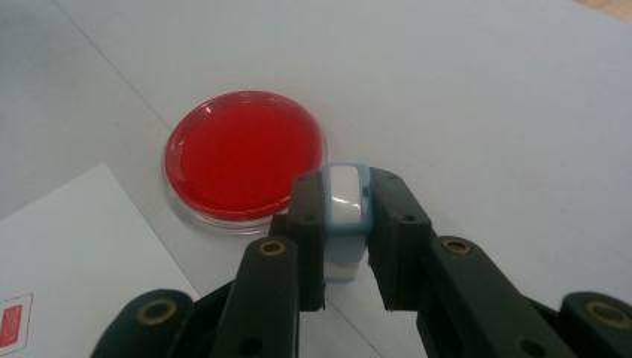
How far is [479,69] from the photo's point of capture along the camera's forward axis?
8.28 inches

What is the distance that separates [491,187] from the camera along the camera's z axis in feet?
0.54

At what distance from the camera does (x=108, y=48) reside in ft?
0.72

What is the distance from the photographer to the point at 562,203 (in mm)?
159

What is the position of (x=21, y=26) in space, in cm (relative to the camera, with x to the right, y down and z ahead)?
(-20.8, -10.8, 22.9)

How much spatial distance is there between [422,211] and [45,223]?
17.0cm

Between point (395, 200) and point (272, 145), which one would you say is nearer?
point (395, 200)

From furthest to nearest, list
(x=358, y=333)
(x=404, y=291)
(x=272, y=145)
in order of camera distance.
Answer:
(x=272, y=145)
(x=358, y=333)
(x=404, y=291)

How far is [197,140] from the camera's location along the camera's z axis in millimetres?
161

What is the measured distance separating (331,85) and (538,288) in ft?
0.49

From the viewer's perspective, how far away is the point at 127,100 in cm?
19.3

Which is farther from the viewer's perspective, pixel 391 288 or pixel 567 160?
pixel 567 160

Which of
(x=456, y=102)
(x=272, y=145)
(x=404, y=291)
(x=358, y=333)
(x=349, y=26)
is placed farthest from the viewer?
(x=349, y=26)

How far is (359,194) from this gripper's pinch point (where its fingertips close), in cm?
2.1

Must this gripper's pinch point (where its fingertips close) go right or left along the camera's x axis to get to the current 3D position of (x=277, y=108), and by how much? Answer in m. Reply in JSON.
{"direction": "left", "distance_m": 0.029}

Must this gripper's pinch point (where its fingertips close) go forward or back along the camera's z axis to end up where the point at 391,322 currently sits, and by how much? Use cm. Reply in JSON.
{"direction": "forward", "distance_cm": 1.8}

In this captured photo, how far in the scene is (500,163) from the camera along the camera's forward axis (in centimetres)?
17.2

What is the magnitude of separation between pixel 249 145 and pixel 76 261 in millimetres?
92

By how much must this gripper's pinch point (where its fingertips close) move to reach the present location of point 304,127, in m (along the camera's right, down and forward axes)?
(-0.014, -0.032, 0.051)

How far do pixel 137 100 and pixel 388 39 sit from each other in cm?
16.9

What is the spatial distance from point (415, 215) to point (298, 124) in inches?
4.02

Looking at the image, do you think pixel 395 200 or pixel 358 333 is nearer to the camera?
pixel 395 200

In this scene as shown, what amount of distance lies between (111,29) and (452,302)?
0.27 meters

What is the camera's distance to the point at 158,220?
0.501 ft

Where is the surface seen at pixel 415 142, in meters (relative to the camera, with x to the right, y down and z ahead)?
(0.055, -0.020, 0.178)

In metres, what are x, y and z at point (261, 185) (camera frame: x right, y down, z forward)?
(-0.025, 0.003, 0.148)

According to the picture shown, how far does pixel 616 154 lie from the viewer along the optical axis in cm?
17.5
